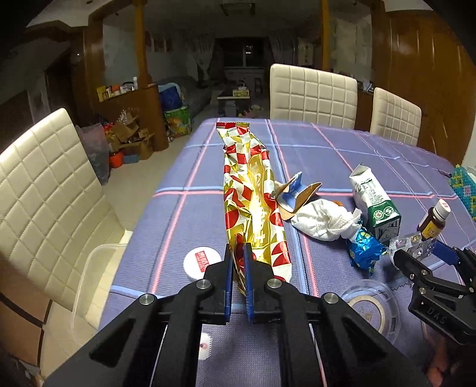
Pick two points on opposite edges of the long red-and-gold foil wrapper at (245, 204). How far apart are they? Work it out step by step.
True span ≈ 4.4 cm
Opposite edges: (224, 209), (275, 199)
Span in pixels = √((275 - 224)² + (209 - 199)²) = 52 px
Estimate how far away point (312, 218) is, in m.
0.202
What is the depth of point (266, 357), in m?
0.110
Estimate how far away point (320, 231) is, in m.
0.193
